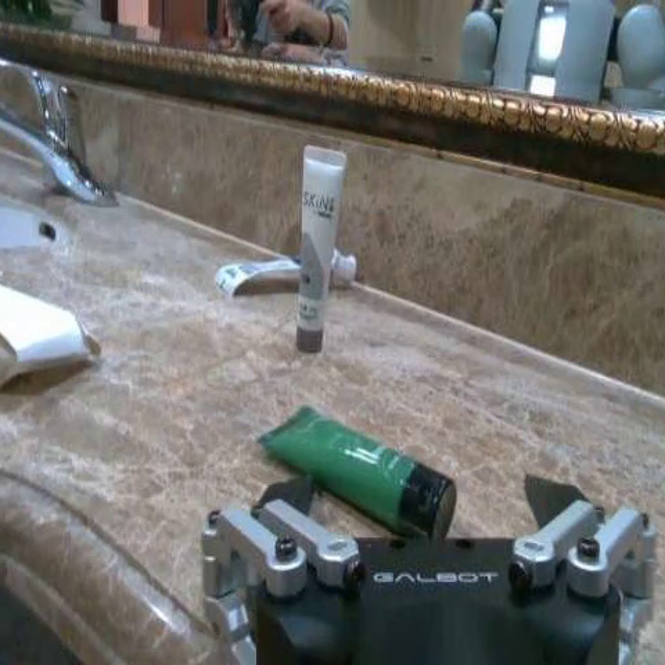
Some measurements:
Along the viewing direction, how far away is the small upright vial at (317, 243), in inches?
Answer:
13.2 in
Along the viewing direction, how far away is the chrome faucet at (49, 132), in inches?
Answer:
24.9 in
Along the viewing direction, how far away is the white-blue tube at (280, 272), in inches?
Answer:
18.2 in
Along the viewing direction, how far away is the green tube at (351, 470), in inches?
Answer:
8.2 in
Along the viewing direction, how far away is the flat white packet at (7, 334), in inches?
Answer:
8.9 in
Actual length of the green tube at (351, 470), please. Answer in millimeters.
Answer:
98 mm
